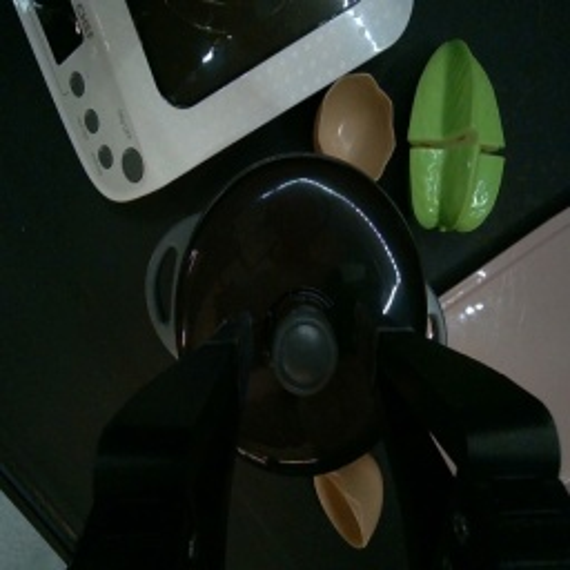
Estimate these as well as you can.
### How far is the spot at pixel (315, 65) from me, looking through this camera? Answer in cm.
Somewhere near 17.5 cm.

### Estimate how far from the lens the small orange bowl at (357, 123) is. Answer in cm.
About 19.2 cm from the camera.

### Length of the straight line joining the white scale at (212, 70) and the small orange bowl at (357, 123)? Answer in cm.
It's about 7.9 cm.

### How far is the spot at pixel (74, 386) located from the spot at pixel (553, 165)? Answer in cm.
Roughly 32.6 cm.

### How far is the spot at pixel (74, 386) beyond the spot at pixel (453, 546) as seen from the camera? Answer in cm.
Something like 15.0 cm.

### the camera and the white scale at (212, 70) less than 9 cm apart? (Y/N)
N

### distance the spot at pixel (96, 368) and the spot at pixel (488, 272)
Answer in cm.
I'd say 25.8 cm.

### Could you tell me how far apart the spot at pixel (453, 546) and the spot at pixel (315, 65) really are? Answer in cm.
I'd say 16.1 cm.

